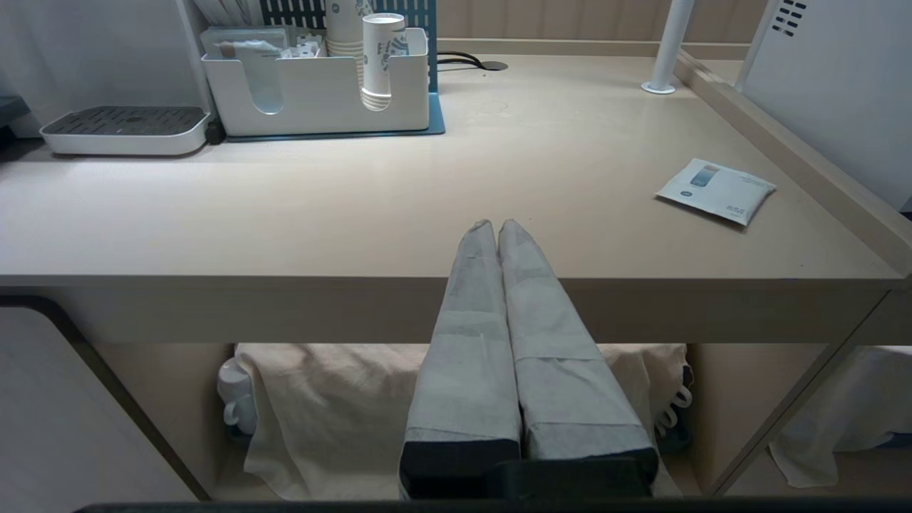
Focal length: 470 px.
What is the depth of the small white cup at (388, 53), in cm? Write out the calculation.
Actual size ≈ 5.5 cm
Edges: (364, 54), (408, 53)
Apparent size = √((408 - 364)² + (54 - 53)²) = 44 px
Depth = focal length · actual size / apparent size = 470 · 5.5 / 44 = 58.8 cm
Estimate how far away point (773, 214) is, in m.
0.502
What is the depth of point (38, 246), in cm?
45.2
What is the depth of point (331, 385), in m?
0.736
